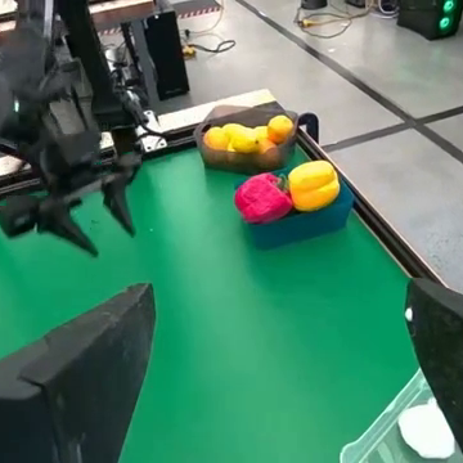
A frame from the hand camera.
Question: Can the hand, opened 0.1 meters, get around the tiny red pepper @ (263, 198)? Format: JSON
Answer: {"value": true}

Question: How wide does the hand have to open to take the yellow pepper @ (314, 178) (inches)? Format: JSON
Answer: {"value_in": 3.2}

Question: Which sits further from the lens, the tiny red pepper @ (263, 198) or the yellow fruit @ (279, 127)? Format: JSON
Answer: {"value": "yellow fruit"}

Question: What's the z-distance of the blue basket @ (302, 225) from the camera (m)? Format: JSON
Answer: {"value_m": 0.700}

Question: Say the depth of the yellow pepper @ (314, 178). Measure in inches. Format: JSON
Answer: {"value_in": 25.8}

